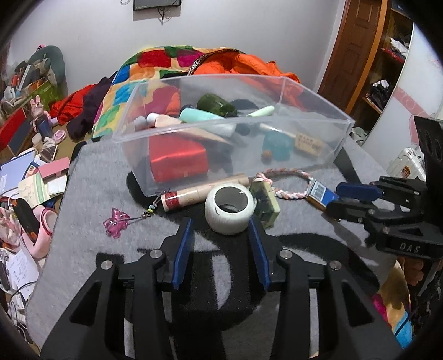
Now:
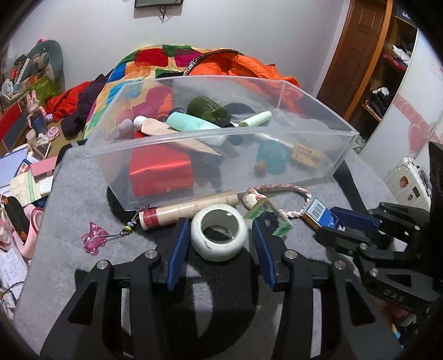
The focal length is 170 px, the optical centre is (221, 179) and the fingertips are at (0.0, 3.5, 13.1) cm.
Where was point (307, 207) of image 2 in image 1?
[310, 189]
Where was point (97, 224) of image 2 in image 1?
[119, 209]
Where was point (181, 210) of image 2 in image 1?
[199, 192]
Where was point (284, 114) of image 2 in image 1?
[286, 108]
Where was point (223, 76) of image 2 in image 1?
[227, 74]
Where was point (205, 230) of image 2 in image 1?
[220, 206]
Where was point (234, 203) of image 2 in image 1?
[245, 184]
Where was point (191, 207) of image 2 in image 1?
[207, 189]
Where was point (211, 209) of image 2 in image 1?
[225, 186]
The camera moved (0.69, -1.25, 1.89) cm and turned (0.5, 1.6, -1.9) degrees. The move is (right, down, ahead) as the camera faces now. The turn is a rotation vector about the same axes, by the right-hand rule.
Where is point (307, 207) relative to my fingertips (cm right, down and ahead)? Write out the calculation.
Match in image 1: (310, 189)
Lens distortion: too large to triangulate
Estimated depth ≈ 14.9 cm
Right of the camera ≈ 8.3 cm
Down from the camera ≈ 2.8 cm
Offset = (right, down, depth) - fingertips = (8.3, 2.8, 14.9) - (0.0, 3.5, 13.1) = (8.3, -0.7, 1.8) cm
If I closed now, would that point be between the fingertips? no
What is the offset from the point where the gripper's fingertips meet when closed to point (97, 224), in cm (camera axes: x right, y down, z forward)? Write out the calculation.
Match in image 1: (119, 209)
Lens distortion: too large to triangulate
Estimated depth ≈ 11.9 cm
Right of the camera ≈ -11.2 cm
Down from the camera ≈ 4.1 cm
Offset = (right, down, depth) - fingertips = (-11.2, 4.1, 11.9) - (0.0, 3.5, 13.1) = (-11.2, 0.6, -1.2) cm
If I closed now, would that point be between the fingertips? no
